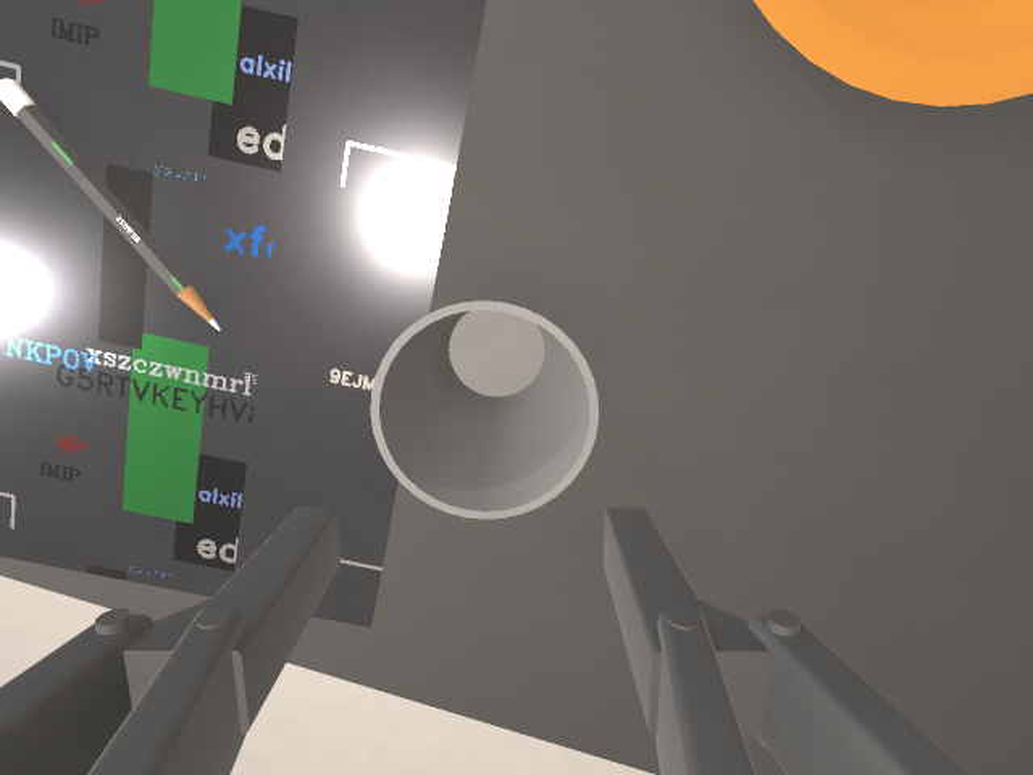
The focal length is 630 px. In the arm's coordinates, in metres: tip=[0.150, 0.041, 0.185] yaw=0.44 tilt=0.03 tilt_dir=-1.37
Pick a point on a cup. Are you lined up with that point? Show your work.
Cup: pixel (485, 409)
Going straight down, the gripper lands at: (499, 360)
Gap right in the image ≈ -0.006 m
Gap up in the image ≈ -0.020 m
Image right, in the arm's axes = (cos(yaw), sin(yaw)) = (cos(0.44), sin(0.44)) = (0.905, 0.426)
Image up, in the arm's axes = (-sin(yaw), cos(yaw)) = (-0.426, 0.905)
Move = gap right × image right + gap up × image up = -0.006 × (0.905, 0.426) + (-0.020) × (-0.426, 0.905) = (0.003, -0.021) m
New position = tip + move = (0.150, 0.041) + (0.003, -0.021) = (0.153, 0.020) m
Distance to move = √(0.003² + (-0.021)²) = 0.021 m
Lined up (within 0.02 m)? 0.021 ≥ 0.02, so no
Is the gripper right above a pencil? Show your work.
Pencil: pixel (100, 196)
Going straight down, the gripper lands at: (499, 360)
Gap right in the image ≈ -0.186 m
Gap up in the image ≈ 0.079 m
Image right, in the arm's axes = (cos(yaw), sin(yaw)) = (cos(0.44), sin(0.44)) = (0.905, 0.426)
Image up, in the arm's axes = (-sin(yaw), cos(yaw)) = (-0.426, 0.905)
Move = gap right × image right + gap up × image up = -0.186 × (0.905, 0.426) + 0.079 × (-0.426, 0.905) = (-0.202, -0.008) m
New position = tip + move = (0.150, 0.041) + (-0.202, -0.008) = (-0.052, 0.033) m
Distance to move = √((-0.202)² + (-0.008)²) = 0.202 m
Lined up (within 0.02 m)? 0.202 ≥ 0.02, so no
